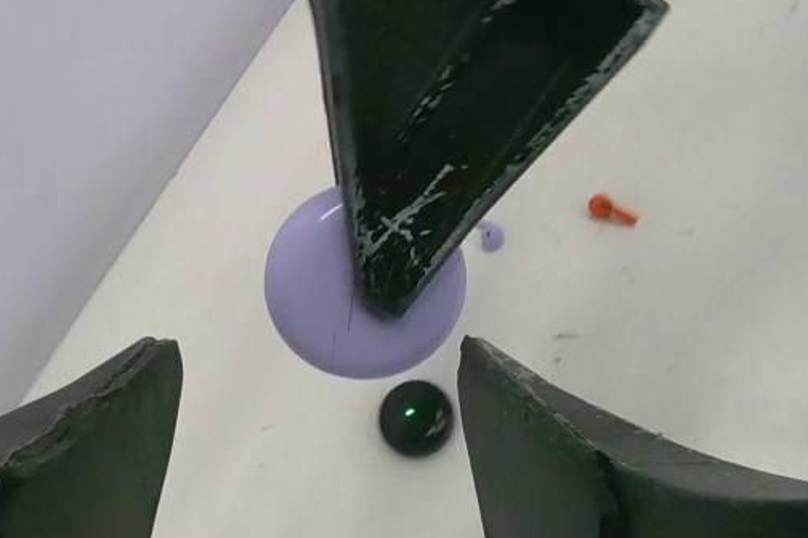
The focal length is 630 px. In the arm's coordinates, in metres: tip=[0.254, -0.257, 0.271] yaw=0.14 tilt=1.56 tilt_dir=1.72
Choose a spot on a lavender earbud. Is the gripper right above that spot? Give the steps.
Lavender earbud: at (492, 234)
Going straight down, the gripper lands at: (315, 352)
Error right in the picture ≈ 0.012 m
Error up in the picture ≈ 0.223 m
Picture right, in the arm's axes = (cos(yaw), sin(yaw)) = (cos(0.14), sin(0.14)) = (0.990, 0.140)
Picture up, in the arm's axes = (-sin(yaw), cos(yaw)) = (-0.140, 0.990)
Move = error right * picture right + error up * picture up = 0.012 * (0.990, 0.140) + 0.223 * (-0.140, 0.990) = (-0.019, 0.222) m
Goal = tip + move = (0.254, -0.257) + (-0.019, 0.222) = (0.235, -0.035) m
Distance to move = sqrt((-0.019)^2 + 0.222^2) = 0.223 m
Lined up (within 0.02 m)? 0.223 >= 0.02, so no
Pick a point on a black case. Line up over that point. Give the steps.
Black case: at (416, 418)
Going straight down, the gripper lands at: (315, 352)
Error right in the picture ≈ -0.054 m (measured in the arm's xy plane; from this camera angle, the point appears right of the landing spot)
Error up in the picture ≈ 0.094 m (measured in the arm's xy plane; from this camera angle, the point appears below the landing spot)
Picture right, in the arm's axes = (cos(yaw), sin(yaw)) = (cos(0.14), sin(0.14)) = (0.990, 0.140)
Picture up, in the arm's axes = (-sin(yaw), cos(yaw)) = (-0.140, 0.990)
Move = error right * picture right + error up * picture up = -0.054 * (0.990, 0.140) + 0.094 * (-0.140, 0.990) = (-0.067, 0.086) m
Goal = tip + move = (0.254, -0.257) + (-0.067, 0.086) = (0.187, -0.171) m
Distance to move = sqrt((-0.067)^2 + 0.086^2) = 0.109 m
Lined up already (within 0.02 m)? 0.109 >= 0.02, so no
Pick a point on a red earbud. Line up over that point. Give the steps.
Red earbud: at (611, 210)
Going straight down, the gripper lands at: (315, 352)
Error right in the picture ≈ 0.090 m
Error up in the picture ≈ 0.214 m
Picture right, in the arm's axes = (cos(yaw), sin(yaw)) = (cos(0.14), sin(0.14)) = (0.990, 0.140)
Picture up, in the arm's axes = (-sin(yaw), cos(yaw)) = (-0.140, 0.990)
Move = error right * picture right + error up * picture up = 0.090 * (0.990, 0.140) + 0.214 * (-0.140, 0.990) = (0.059, 0.224) m
Goal = tip + move = (0.254, -0.257) + (0.059, 0.224) = (0.313, -0.033) m
Distance to move = sqrt(0.059^2 + 0.224^2) = 0.232 m
Lined up already (within 0.02 m)? 0.232 >= 0.02, so no
